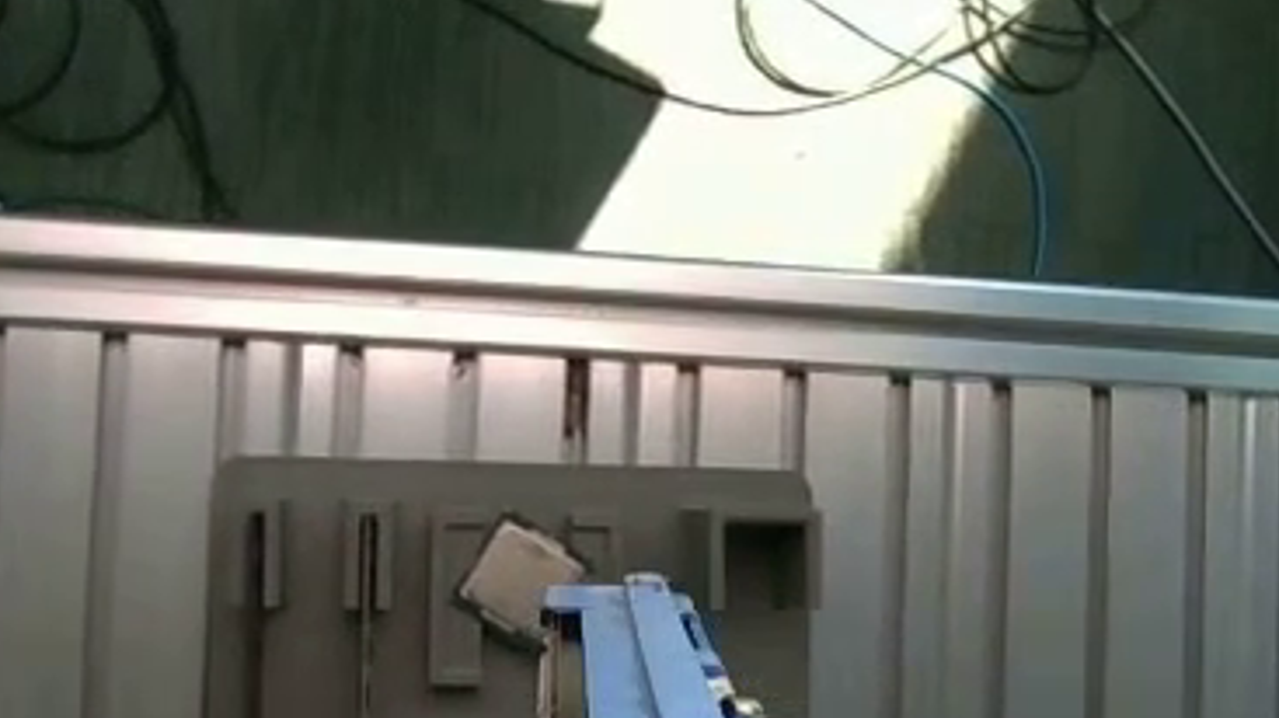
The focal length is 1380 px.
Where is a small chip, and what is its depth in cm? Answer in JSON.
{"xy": [538, 555], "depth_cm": 46.7}
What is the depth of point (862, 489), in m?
0.505
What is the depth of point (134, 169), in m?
1.294
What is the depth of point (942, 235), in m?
1.406
